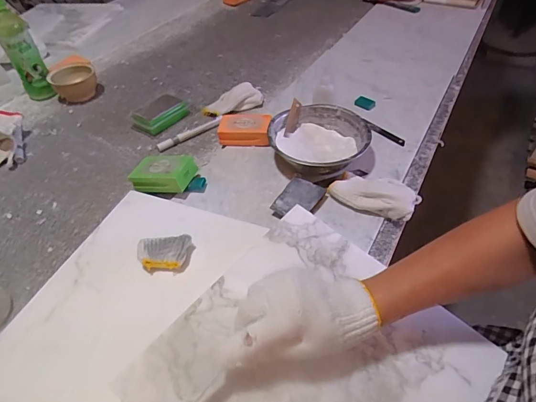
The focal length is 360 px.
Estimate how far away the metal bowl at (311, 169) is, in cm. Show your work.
Edge pixels: (268, 138), (371, 138)
Physical size ≈ 17.5 cm
Size in pixels = 371 − 268 = 103 px
Depth = focal length × physical size / size in pixels = 360 × 17.5 / 103 = 61.2 cm
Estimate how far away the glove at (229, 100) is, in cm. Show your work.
Edge pixels: (202, 111), (261, 92)
Physical size ≈ 12.9 cm
Size in pixels = √((261 − 202)² + (111 − 92)²) = 62 px
Depth = focal length × physical size / size in pixels = 360 × 12.9 / 62 = 74.9 cm
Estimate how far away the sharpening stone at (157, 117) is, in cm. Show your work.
Edge pixels: (136, 128), (182, 100)
Physical size ≈ 10.9 cm
Size in pixels = √((182 − 136)² + (128 − 100)²) = 54 px
Depth = focal length × physical size / size in pixels = 360 × 10.9 / 54 = 72.7 cm
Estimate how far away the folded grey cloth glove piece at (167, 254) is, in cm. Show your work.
Edge pixels: (137, 250), (191, 244)
Physical size ≈ 7.1 cm
Size in pixels = √((191 − 137)² + (250 − 244)²) = 54 px
Depth = focal length × physical size / size in pixels = 360 × 7.1 / 54 = 47.3 cm
